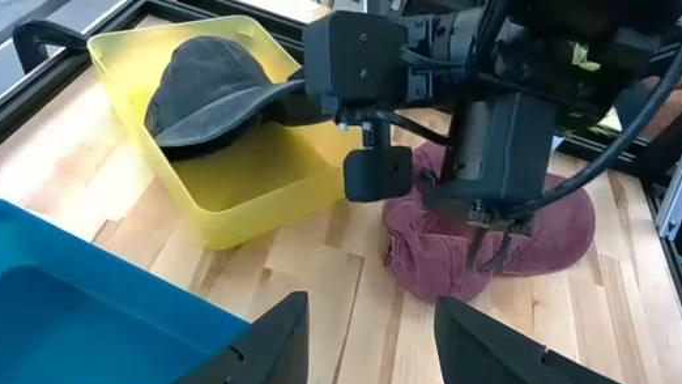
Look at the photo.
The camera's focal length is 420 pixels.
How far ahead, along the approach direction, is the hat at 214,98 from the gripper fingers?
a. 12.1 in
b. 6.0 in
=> a.
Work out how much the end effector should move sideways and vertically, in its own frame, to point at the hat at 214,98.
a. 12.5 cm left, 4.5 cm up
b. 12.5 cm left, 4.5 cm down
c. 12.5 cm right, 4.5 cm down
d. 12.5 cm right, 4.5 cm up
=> a.
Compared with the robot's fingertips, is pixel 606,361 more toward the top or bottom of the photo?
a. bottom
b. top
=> a.
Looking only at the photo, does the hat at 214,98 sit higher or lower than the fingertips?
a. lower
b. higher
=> b.
